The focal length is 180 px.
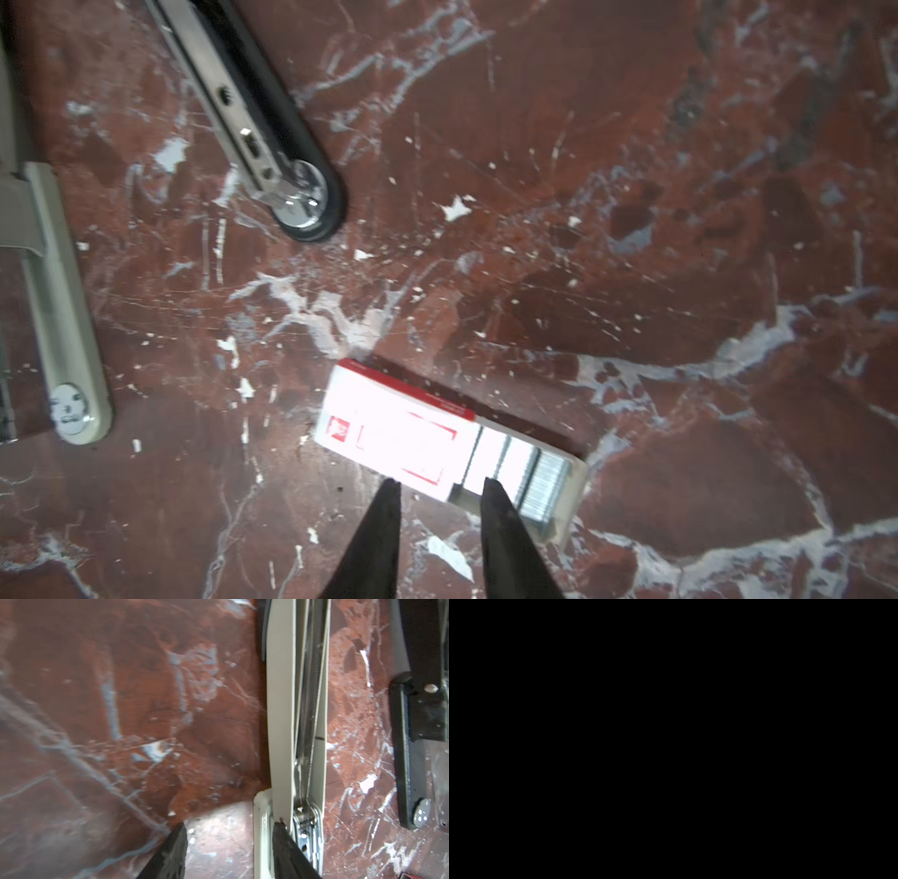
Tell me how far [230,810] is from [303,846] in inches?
2.16

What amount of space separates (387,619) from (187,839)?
0.651ft

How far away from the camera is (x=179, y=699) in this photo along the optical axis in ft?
0.28

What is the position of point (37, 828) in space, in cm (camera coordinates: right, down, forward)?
(-7.8, 3.4, 7.7)

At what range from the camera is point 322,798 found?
11.3 centimetres

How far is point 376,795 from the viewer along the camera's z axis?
0.525 ft

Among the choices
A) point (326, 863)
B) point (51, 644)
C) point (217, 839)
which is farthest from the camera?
point (326, 863)

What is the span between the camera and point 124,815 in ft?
0.29

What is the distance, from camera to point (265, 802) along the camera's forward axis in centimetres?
11.1

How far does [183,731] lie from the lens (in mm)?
90

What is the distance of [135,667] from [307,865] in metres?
0.10

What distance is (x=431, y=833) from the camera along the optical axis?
0.22 meters

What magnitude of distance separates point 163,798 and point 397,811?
0.23 metres

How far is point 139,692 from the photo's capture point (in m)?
0.08

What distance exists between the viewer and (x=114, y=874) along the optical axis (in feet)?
0.30

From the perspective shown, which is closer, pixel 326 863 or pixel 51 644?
pixel 51 644

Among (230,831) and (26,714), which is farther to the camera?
(230,831)

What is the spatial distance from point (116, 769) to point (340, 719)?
14.4 centimetres

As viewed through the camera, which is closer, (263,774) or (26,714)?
(26,714)

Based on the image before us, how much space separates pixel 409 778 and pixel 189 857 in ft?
0.65

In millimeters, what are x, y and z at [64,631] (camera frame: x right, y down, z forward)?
(-61, -38, 68)

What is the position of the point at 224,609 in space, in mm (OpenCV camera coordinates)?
(0, -61, 86)

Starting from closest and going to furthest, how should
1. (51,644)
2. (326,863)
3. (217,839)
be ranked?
1. (51,644)
2. (217,839)
3. (326,863)
